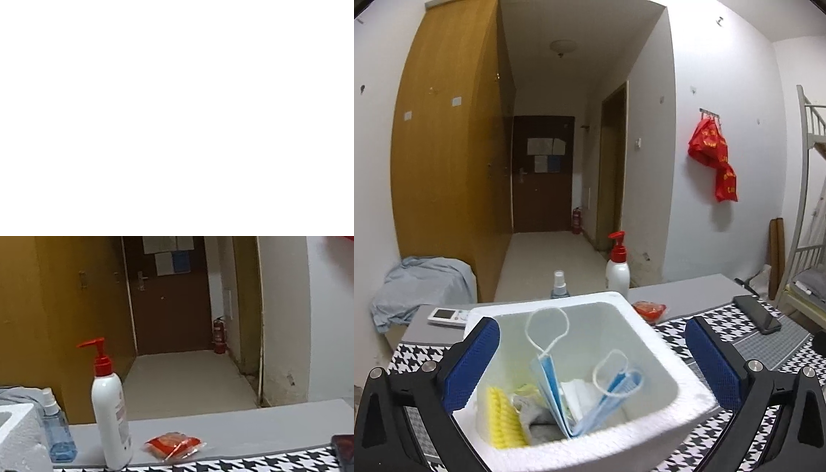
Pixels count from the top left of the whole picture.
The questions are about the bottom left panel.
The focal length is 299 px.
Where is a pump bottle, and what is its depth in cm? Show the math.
Location: (109, 416)
Endpoints: (93, 407), (125, 400)
Size in the image = sqrt((125 - 93)^2 + (407 - 400)^2) = 33 px
Physical size ≈ 4.9 cm
Distance from the camera = focal length * physical size / size in the image = 299 * 4.9 / 33 = 44.4 cm
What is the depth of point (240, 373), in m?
2.970
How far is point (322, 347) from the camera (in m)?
1.221
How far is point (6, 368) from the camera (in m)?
1.525
